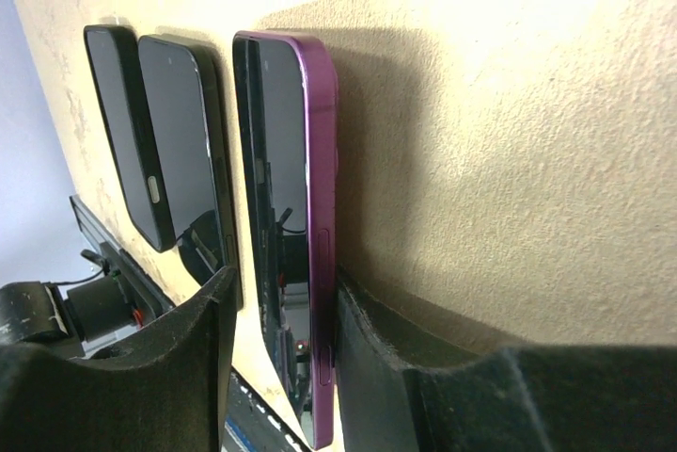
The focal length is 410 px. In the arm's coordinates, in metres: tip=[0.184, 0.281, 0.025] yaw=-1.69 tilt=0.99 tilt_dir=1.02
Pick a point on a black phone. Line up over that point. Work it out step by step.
Black phone: pixel (179, 71)
Spot straight below the gripper: (283, 274)
Offset right in the image ≈ -0.081 m
Offset up in the image ≈ 0.060 m
Image right, in the arm's axes = (cos(yaw), sin(yaw)) = (cos(-1.69), sin(-1.69)) = (-0.119, -0.993)
Image up, in the arm's axes = (-sin(yaw), cos(yaw)) = (0.993, -0.119)
Move = offset right · image right + offset up · image up = -0.081 · (-0.119, -0.993) + 0.060 · (0.993, -0.119) = (0.069, 0.073) m
New position = tip + move = (0.184, 0.281) + (0.069, 0.073) = (0.253, 0.354) m
Distance to move = √(0.069² + 0.073²) = 0.100 m
Lined up to begin with (within 0.02 m)? 0.100 ≥ 0.02, so no
